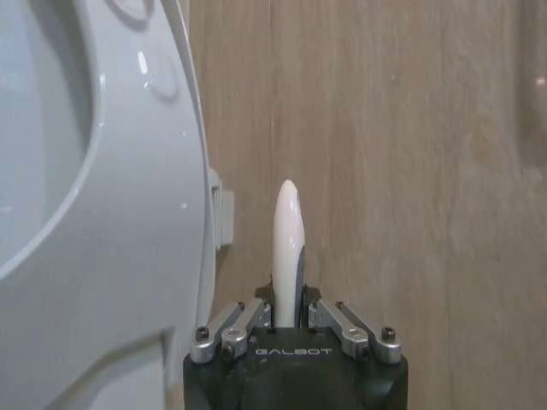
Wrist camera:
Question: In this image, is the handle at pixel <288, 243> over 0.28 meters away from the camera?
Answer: no

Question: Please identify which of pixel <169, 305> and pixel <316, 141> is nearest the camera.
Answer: pixel <169, 305>

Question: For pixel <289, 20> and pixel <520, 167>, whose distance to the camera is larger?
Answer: pixel <289, 20>

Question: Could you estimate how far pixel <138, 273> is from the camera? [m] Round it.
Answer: 0.18 meters

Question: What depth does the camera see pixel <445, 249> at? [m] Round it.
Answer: 0.38 meters

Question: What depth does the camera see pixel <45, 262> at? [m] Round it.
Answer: 0.14 meters

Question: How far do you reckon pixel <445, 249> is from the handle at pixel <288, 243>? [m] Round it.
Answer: 0.30 meters

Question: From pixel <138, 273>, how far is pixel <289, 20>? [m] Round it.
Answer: 0.50 meters

